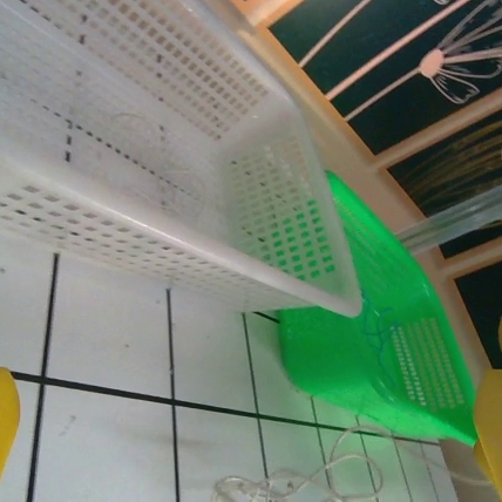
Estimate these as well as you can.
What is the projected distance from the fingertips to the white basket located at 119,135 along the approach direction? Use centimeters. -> 32.3cm.
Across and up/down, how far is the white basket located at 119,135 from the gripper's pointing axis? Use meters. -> 0.106m to the left / 0.038m down.
